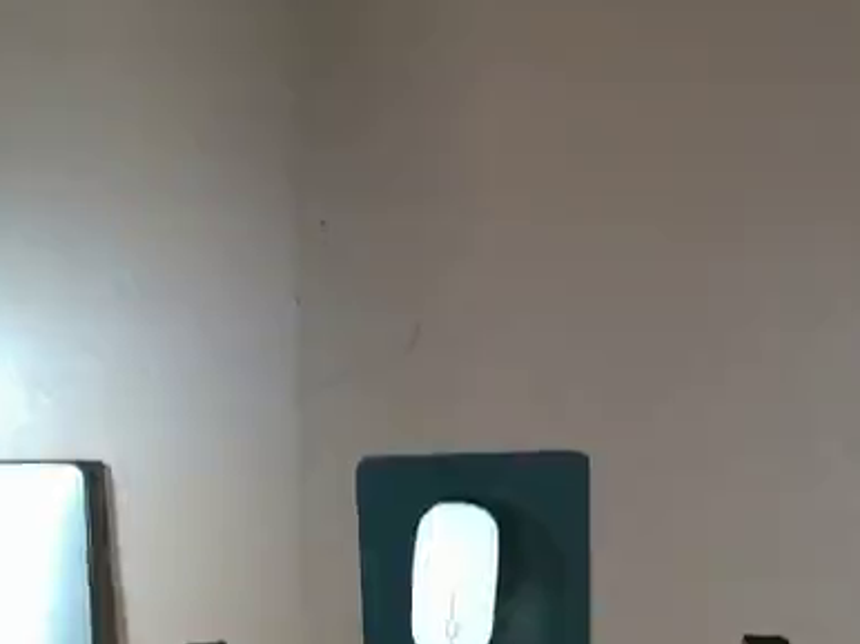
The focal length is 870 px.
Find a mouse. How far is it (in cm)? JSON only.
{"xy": [453, 576], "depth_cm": 59.7}
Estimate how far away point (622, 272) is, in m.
0.60
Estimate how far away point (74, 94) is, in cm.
57.2
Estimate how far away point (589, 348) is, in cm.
60.1
